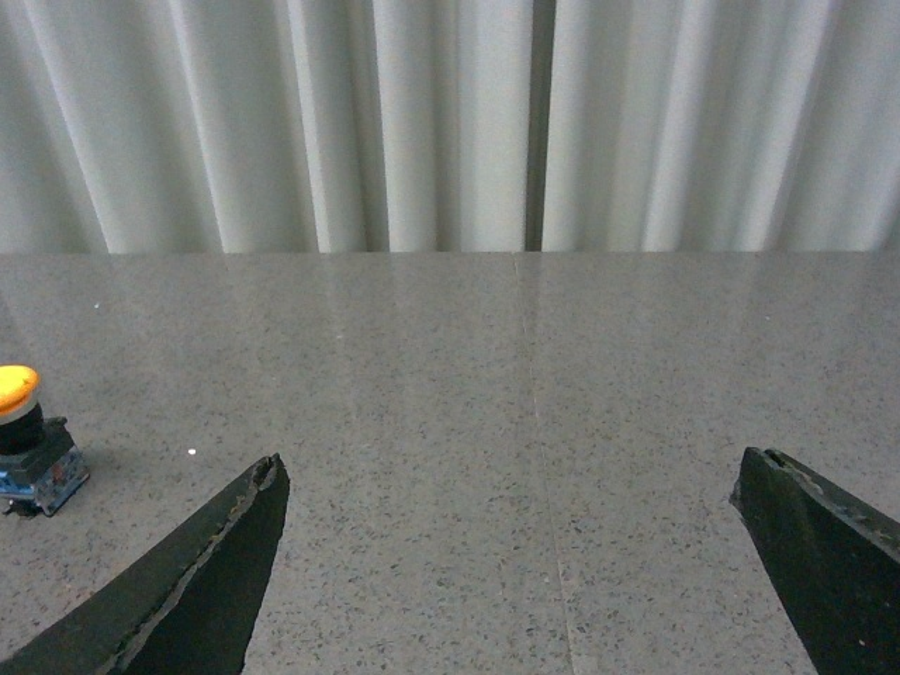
Query: what's the forward distance to the yellow button from the fingertips along the gripper's pointing direction
Result: Roughly 16.4 centimetres.
Query: Tell me the sideways distance I'd have to cover to line up with the yellow button.
Result: Looks like 23.3 centimetres left.
